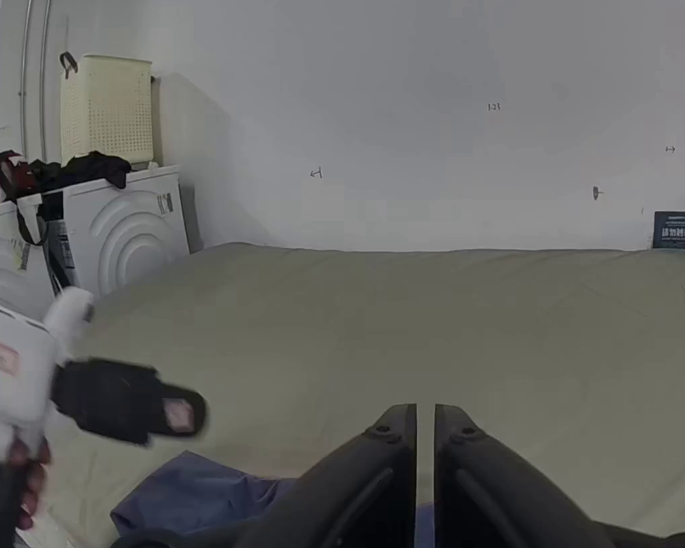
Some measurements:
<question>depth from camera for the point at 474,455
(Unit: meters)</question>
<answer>0.077 m</answer>
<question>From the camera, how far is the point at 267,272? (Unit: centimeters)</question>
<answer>114.2 cm</answer>
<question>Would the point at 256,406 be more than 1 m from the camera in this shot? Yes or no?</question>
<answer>no</answer>
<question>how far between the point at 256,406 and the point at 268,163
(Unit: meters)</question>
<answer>1.107 m</answer>
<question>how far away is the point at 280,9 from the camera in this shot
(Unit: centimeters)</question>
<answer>123.1 cm</answer>
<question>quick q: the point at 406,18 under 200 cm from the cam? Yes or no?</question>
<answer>yes</answer>
